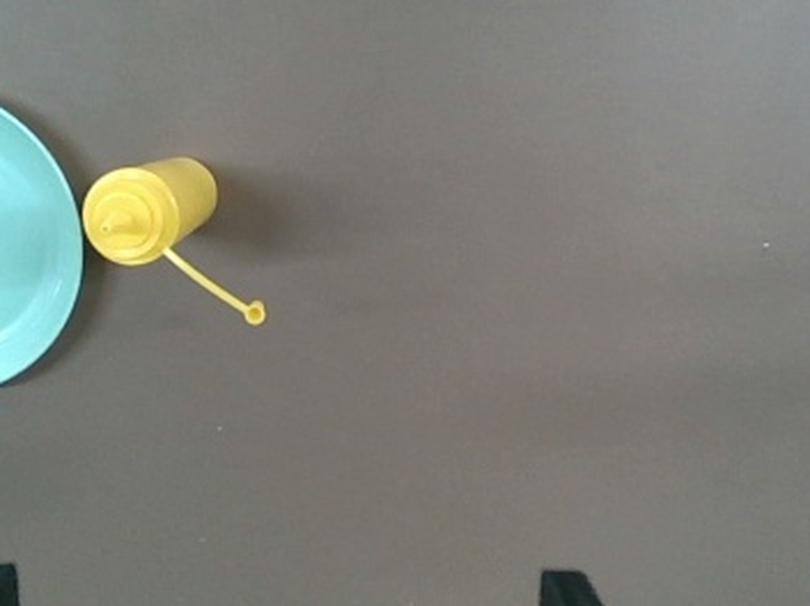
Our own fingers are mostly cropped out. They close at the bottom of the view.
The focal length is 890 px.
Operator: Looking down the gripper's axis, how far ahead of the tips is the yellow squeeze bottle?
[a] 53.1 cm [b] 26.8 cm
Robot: [b] 26.8 cm
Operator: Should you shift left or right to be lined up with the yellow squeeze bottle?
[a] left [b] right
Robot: [a] left
